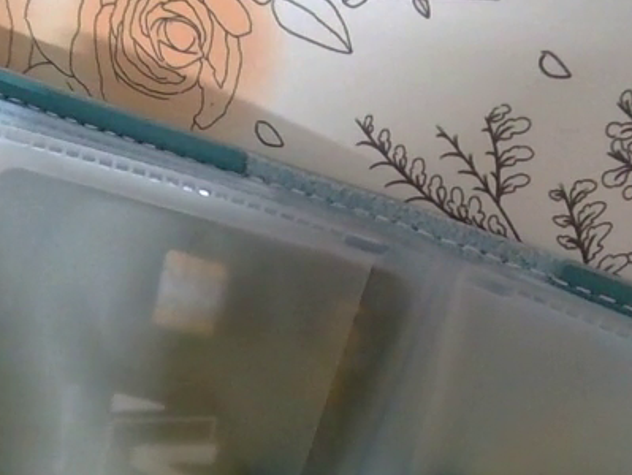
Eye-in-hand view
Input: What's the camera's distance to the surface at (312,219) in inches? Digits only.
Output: 3.1
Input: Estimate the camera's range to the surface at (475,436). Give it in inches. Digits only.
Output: 3.1
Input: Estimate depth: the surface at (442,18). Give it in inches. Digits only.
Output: 3.0
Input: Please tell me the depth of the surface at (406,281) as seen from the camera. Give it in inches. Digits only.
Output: 3.0
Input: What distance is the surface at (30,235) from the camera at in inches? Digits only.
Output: 3.4
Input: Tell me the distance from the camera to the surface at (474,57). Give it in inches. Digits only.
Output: 3.0
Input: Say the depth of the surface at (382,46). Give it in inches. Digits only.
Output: 3.1
